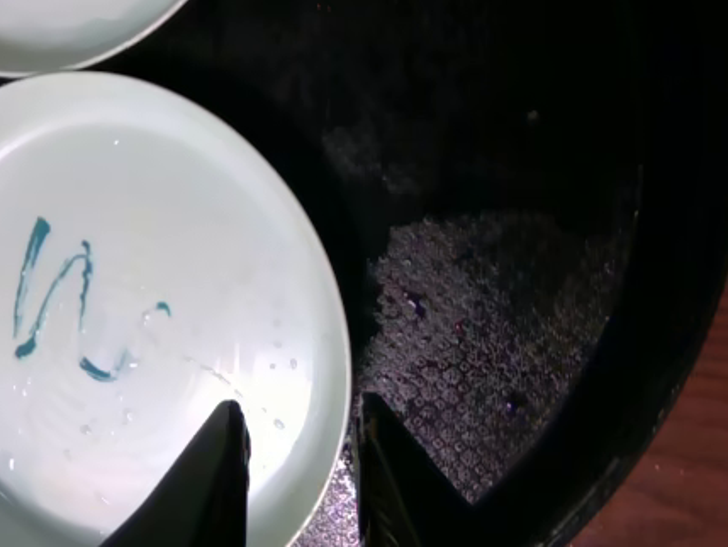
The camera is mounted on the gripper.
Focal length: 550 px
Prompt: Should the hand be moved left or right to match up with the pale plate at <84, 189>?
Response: Left

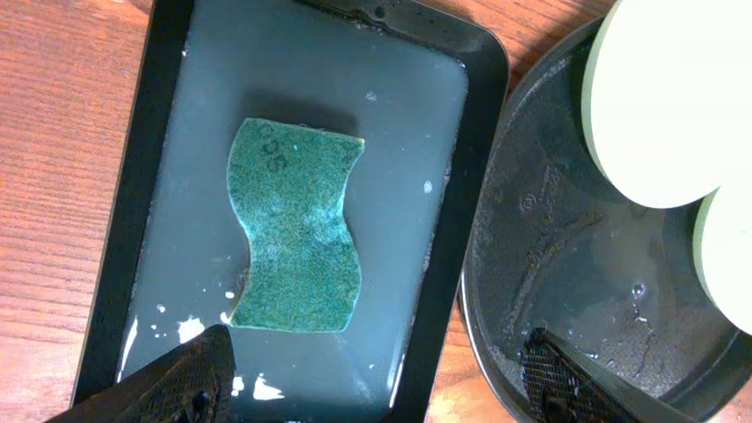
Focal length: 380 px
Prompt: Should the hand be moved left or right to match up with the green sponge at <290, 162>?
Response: Left

